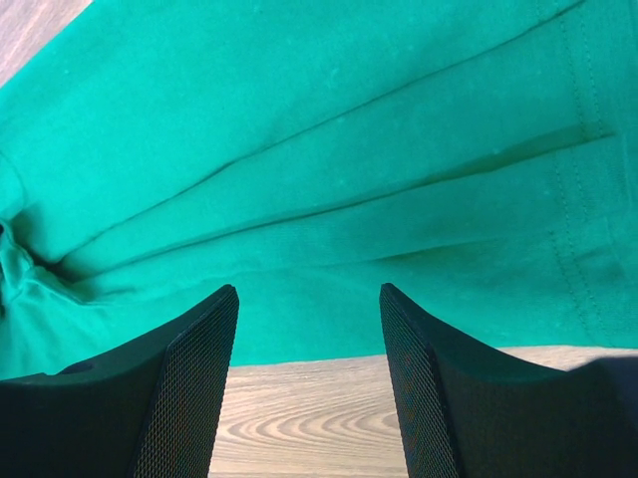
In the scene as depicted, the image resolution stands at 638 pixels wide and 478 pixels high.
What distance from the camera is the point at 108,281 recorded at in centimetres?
28.0

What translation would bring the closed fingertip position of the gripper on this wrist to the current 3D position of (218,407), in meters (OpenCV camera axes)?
(-0.027, 0.034, -0.024)

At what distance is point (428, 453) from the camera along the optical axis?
8.5cm

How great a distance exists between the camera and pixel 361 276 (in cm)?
21.2

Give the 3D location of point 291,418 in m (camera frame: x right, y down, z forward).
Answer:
(-0.021, 0.126, 0.278)

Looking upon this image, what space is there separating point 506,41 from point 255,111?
11.6 cm

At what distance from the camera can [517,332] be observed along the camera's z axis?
0.190m

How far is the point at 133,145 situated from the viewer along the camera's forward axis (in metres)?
0.236

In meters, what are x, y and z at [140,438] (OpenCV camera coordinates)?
(-0.034, 0.037, 0.072)

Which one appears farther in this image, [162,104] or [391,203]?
[162,104]

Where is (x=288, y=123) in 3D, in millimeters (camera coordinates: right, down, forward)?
(-16, -58, 194)

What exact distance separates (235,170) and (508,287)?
15.2 centimetres

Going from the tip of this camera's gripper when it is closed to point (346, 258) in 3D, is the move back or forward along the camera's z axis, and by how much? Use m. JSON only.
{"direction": "forward", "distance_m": 0.060}

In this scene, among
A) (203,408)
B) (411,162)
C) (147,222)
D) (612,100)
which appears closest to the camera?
(203,408)

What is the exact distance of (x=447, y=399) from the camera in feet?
0.233

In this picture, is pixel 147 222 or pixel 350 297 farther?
pixel 147 222

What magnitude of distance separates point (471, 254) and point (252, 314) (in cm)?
13.8

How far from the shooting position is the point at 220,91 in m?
0.202

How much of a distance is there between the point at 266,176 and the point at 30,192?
20.3cm

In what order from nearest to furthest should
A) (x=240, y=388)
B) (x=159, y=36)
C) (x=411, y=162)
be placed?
1. (x=411, y=162)
2. (x=159, y=36)
3. (x=240, y=388)

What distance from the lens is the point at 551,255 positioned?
17.2 centimetres

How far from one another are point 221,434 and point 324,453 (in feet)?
0.301

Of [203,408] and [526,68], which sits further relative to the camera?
[526,68]

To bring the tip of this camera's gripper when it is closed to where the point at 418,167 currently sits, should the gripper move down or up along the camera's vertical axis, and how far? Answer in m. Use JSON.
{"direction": "up", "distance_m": 0.053}

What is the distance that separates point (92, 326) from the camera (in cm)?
31.6

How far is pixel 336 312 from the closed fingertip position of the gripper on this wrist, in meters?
0.081

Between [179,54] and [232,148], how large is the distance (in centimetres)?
5.5
